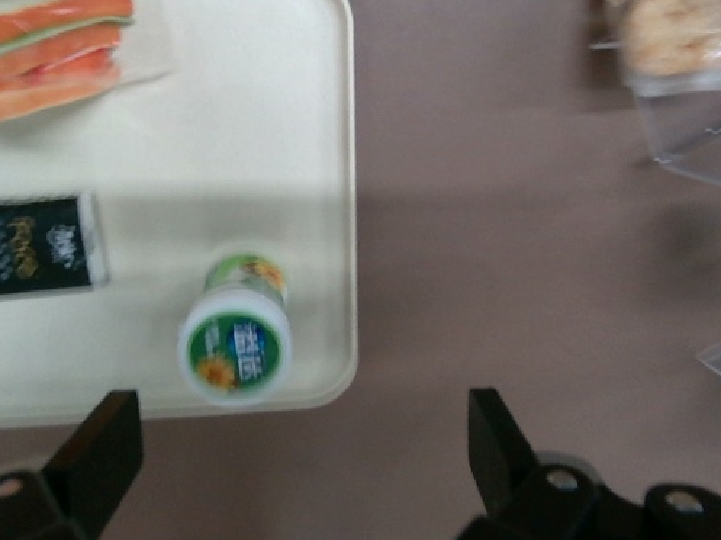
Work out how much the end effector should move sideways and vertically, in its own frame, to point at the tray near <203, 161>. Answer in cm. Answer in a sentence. Shift 7.3 cm to the left and 5.5 cm up.
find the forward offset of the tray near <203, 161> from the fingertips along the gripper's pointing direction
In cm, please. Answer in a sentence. The tray near <203, 161> is 18.0 cm ahead.
